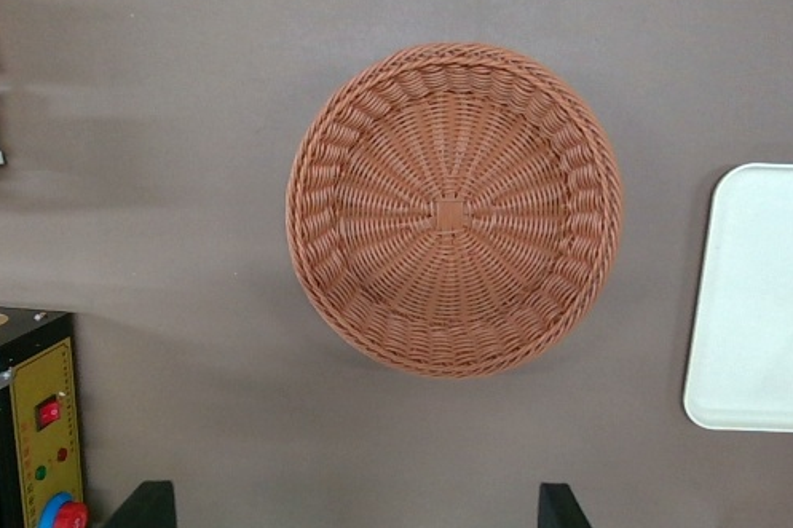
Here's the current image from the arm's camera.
[request] Tell me if the basket would slide into a 40 cm opening without touching the sides.
[reply] yes
[request] How far is the basket from me, looking through this camera in cm?
[reply] about 58.1 cm
